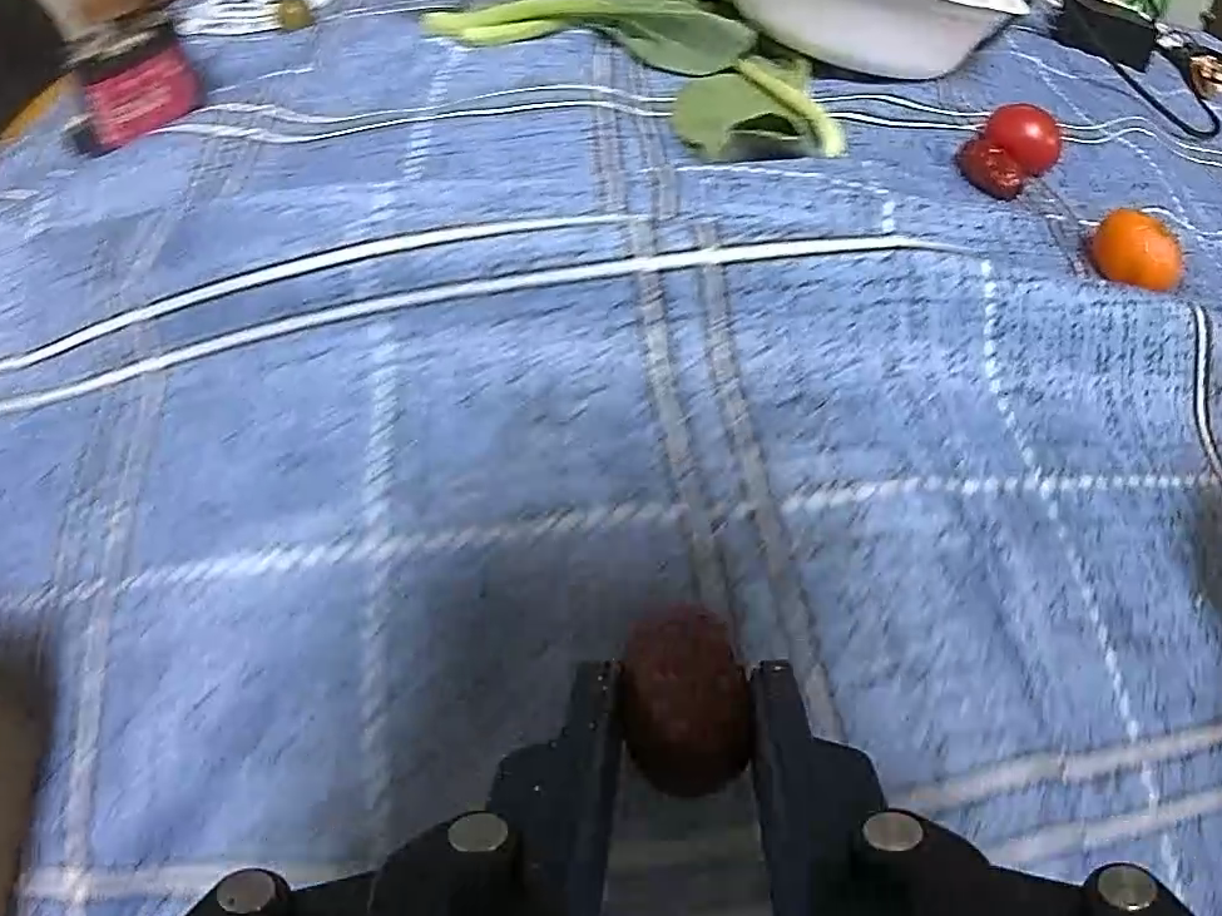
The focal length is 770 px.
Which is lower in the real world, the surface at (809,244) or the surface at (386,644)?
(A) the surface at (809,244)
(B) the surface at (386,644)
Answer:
B
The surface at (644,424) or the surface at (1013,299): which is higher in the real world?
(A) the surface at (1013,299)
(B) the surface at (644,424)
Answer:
A
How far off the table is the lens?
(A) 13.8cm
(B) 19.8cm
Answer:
A
